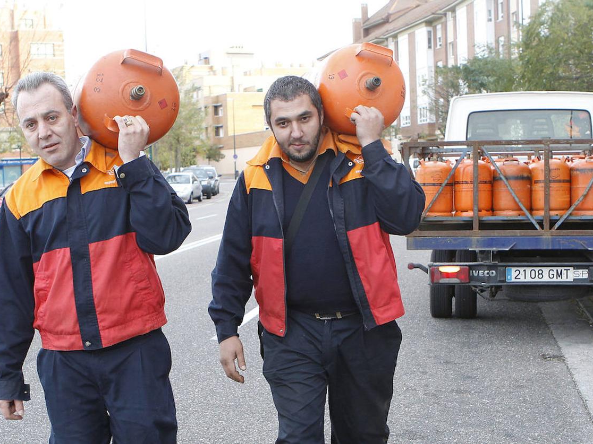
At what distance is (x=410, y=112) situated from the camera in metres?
66.4

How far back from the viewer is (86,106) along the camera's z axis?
9.97 ft

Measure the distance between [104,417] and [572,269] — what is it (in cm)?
484

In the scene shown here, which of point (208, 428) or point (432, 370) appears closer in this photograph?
point (208, 428)

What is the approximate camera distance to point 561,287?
716cm

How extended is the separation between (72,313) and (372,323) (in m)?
1.09

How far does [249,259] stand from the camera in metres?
3.43

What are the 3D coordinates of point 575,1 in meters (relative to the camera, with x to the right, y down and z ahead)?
(6.87, -5.44, 21.26)

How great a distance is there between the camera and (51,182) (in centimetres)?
308

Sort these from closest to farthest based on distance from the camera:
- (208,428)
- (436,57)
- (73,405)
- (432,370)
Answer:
(73,405), (208,428), (432,370), (436,57)

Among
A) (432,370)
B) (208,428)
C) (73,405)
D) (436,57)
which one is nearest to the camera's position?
(73,405)

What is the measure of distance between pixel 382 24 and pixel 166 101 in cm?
7495

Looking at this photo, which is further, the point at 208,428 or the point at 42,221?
the point at 208,428

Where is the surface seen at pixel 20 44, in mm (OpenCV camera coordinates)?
(-19826, -12785, 61976)

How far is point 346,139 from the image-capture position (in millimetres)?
3336

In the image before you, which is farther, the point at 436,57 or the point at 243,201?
the point at 436,57

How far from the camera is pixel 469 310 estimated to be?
825 centimetres

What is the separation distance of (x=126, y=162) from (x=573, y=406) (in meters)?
3.67

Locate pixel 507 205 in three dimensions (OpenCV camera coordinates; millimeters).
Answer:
(1716, -134, 7033)

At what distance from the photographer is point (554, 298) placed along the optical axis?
7.18 metres

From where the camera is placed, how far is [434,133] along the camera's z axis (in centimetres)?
5845

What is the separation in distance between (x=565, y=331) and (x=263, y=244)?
516 cm

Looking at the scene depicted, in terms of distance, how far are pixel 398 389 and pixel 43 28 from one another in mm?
78228
